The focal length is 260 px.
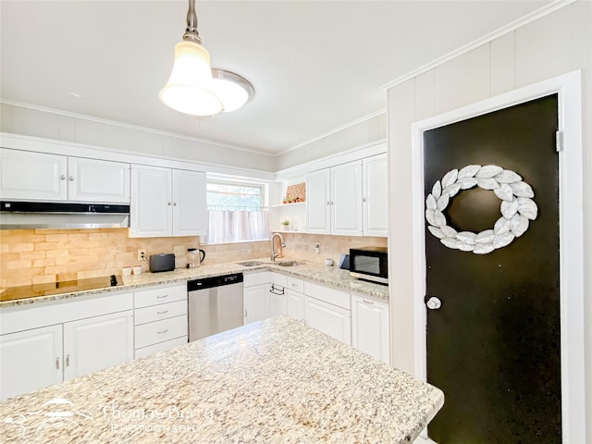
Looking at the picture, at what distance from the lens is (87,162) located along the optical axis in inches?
94.3

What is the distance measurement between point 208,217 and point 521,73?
10.4 ft

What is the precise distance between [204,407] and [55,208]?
7.99 ft

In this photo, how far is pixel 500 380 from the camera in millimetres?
1421

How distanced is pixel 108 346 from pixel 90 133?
199cm

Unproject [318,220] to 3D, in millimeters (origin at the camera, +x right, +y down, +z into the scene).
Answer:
(267, -16, 3020)

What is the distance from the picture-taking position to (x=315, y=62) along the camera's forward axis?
168 centimetres

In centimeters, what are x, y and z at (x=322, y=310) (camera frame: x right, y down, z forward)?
(26, 87, 252)

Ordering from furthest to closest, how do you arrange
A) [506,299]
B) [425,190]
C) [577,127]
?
[425,190] > [506,299] > [577,127]

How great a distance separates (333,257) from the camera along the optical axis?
3.22 meters

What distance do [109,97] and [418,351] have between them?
120 inches

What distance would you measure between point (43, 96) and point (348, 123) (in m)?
2.68

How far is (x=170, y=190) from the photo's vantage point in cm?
287

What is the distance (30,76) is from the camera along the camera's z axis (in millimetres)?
1786

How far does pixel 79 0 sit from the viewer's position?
1.20 meters

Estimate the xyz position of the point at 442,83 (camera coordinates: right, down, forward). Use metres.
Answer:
(0.93, -0.88, 1.63)

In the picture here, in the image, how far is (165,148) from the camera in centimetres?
296

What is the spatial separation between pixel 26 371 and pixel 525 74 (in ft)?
12.2

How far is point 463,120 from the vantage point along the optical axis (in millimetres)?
1528

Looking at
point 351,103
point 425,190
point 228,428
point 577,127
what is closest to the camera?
point 228,428

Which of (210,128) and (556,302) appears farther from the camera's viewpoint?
(210,128)

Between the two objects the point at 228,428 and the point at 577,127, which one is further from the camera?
the point at 577,127

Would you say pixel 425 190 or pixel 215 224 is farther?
pixel 215 224
